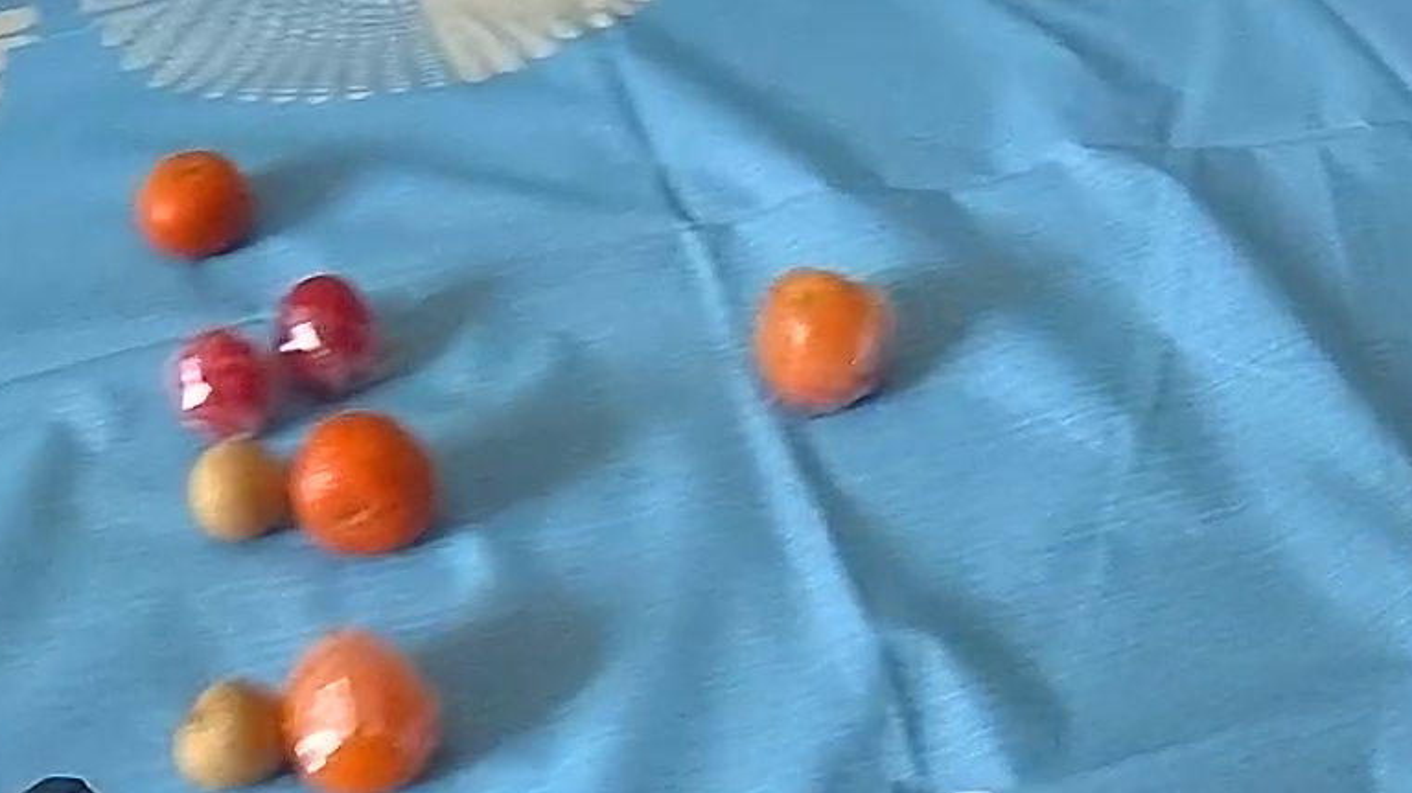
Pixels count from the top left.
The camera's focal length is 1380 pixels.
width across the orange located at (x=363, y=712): 0.037 metres
